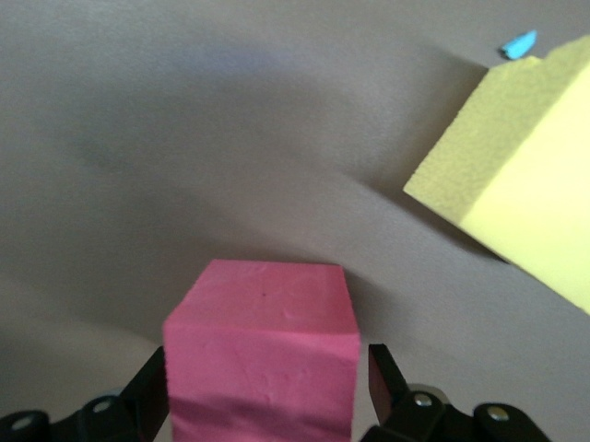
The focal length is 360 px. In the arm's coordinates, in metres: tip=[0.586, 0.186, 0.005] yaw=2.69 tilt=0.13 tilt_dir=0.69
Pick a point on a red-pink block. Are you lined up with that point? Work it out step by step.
Red-pink block: pixel (263, 341)
Spot straight below the gripper: (275, 341)
Offset right in the image ≈ 0.004 m
Offset up in the image ≈ 0.036 m
Image right, in the arm's axes = (cos(yaw), sin(yaw)) = (cos(2.69), sin(2.69)) = (-0.900, 0.436)
Image up, in the arm's axes = (-sin(yaw), cos(yaw)) = (-0.436, -0.900)
Move = offset right × image right + offset up × image up = 0.004 × (-0.900, 0.436) + 0.036 × (-0.436, -0.900) = (-0.019, -0.031) m
Target = tip + move = (0.586, 0.186) + (-0.019, -0.031) = (0.567, 0.155) m
Length of the move = √((-0.019)² + (-0.031)²) = 0.036 m
Lined up (within 0.02 m)? 0.036 ≥ 0.02, so no
